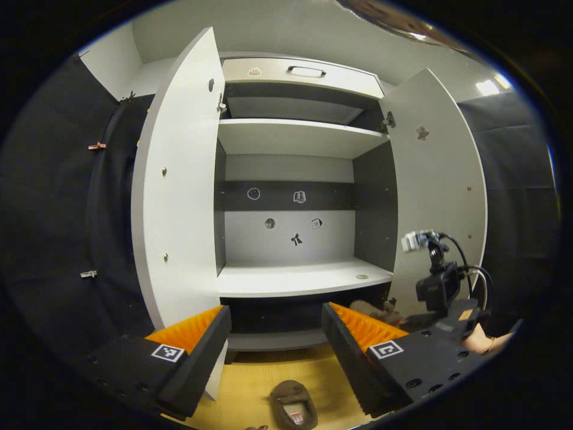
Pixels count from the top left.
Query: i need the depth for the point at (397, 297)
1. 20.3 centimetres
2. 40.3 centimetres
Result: 2.
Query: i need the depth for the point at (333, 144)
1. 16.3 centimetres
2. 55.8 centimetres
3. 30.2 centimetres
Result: 2.
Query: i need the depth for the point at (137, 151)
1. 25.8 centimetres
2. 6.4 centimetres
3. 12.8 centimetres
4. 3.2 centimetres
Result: 3.
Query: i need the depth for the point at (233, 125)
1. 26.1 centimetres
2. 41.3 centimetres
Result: 2.
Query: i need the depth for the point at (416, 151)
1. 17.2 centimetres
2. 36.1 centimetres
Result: 2.
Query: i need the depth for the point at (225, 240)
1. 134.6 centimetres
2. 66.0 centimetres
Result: 2.
